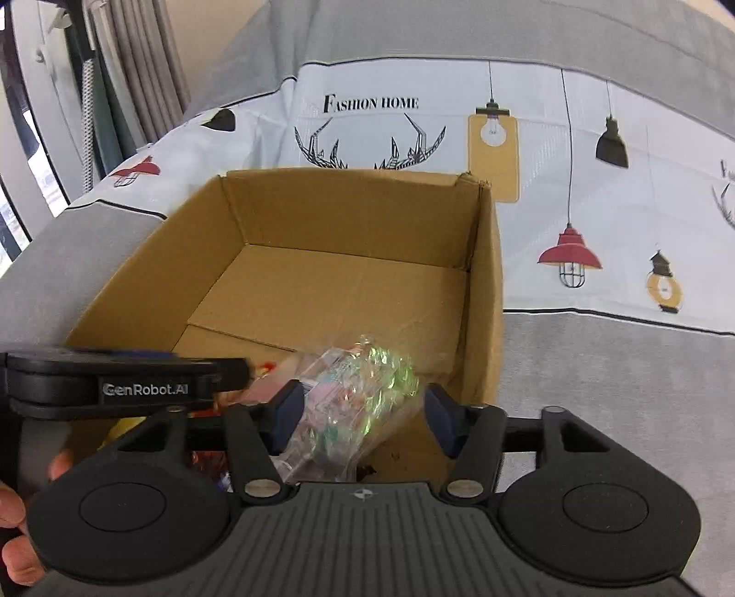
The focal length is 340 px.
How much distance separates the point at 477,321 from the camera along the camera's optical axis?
8.67 inches

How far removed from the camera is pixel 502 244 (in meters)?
0.354

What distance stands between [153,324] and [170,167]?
0.197m

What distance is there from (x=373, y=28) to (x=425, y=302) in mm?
400

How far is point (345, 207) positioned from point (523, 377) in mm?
232

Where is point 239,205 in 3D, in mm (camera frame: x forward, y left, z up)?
(359, 147, 122)

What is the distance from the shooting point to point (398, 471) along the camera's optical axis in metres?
0.212

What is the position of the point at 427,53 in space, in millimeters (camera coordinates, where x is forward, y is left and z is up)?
(351, -76, 341)

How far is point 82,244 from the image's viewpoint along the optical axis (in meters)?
0.242

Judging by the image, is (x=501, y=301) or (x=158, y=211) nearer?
(x=501, y=301)

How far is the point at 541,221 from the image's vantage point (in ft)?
1.131

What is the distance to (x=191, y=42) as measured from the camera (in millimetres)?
616

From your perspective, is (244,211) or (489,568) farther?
(244,211)

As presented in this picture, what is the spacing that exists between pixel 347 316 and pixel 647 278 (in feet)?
1.161

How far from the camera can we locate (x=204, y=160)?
0.363 metres

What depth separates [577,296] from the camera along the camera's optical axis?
324mm

